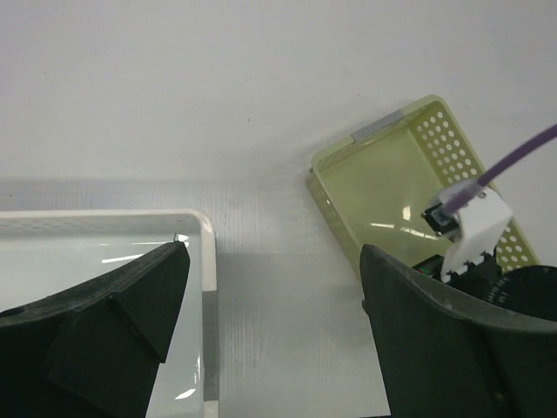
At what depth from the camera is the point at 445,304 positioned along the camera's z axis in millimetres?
81

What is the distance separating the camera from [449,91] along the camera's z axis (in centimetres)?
54.9

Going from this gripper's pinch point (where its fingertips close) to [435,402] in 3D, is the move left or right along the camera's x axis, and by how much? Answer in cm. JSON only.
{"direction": "right", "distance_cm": 4.0}

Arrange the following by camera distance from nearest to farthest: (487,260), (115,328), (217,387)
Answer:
(115,328) → (217,387) → (487,260)

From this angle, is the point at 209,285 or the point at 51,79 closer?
the point at 209,285

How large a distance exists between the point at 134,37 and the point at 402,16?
423 millimetres

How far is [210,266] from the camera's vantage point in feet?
0.86

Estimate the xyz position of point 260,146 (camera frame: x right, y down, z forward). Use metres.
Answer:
(-0.030, -0.093, 0.482)

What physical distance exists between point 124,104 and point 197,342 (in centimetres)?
32.9

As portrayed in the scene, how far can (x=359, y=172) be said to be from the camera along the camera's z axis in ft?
1.64

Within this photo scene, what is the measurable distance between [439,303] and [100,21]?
0.56m

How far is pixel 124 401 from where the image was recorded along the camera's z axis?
9.3 centimetres

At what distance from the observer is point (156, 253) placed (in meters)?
0.12

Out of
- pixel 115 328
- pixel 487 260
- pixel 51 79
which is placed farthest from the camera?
pixel 51 79

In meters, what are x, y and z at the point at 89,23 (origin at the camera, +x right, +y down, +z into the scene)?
(-0.268, -0.263, 0.467)

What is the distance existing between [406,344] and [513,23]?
28.66 inches

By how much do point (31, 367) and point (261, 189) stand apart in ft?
1.37

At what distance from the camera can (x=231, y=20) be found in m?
0.50

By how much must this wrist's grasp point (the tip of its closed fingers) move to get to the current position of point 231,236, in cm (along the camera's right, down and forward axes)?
(-6.3, 1.6, 30.8)

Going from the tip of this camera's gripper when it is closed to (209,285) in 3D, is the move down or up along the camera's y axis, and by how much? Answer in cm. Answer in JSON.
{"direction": "down", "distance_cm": 3.9}

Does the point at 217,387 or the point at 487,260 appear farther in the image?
the point at 487,260

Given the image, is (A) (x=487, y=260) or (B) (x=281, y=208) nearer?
(A) (x=487, y=260)

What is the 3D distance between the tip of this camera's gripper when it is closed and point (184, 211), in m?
0.14

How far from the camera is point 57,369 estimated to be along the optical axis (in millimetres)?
66

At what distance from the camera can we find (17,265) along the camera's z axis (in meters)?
0.41

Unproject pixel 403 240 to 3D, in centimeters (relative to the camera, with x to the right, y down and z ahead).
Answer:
(17.7, 4.2, 49.8)

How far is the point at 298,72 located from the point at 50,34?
34.4 cm
